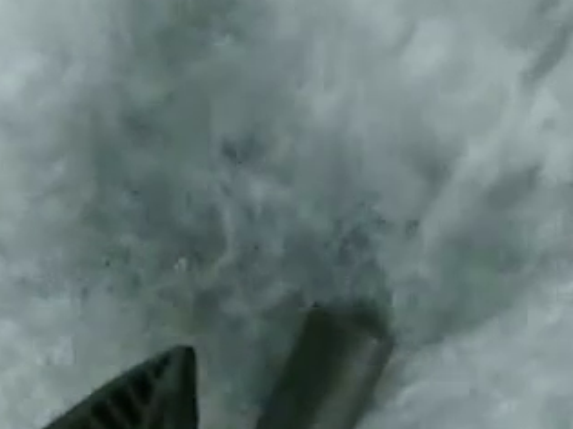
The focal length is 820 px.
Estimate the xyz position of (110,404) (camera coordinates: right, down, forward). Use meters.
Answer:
(-0.023, 0.025, 0.108)

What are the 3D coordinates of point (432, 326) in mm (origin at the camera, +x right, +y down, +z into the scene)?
(29, 22, 164)

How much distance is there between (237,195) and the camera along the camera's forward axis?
18.1cm

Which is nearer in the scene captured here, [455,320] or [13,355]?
[455,320]

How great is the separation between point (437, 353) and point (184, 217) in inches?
2.48

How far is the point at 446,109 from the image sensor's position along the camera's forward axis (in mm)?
168

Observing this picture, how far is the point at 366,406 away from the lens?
6.56 inches

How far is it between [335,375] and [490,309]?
33mm

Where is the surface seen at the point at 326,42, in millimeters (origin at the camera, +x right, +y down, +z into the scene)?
(9, -37, 178)

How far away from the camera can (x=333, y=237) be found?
173 millimetres

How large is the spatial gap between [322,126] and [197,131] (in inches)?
1.17

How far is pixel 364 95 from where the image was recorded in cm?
17.3

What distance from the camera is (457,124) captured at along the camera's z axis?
167 millimetres

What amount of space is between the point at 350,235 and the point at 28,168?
0.08 meters

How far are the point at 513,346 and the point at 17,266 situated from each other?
0.12 metres

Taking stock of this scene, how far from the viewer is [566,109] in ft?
0.53

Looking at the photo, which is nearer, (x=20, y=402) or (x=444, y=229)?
(x=444, y=229)

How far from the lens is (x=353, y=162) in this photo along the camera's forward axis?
0.17 m

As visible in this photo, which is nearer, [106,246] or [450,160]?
[450,160]

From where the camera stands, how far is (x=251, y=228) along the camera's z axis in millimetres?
179
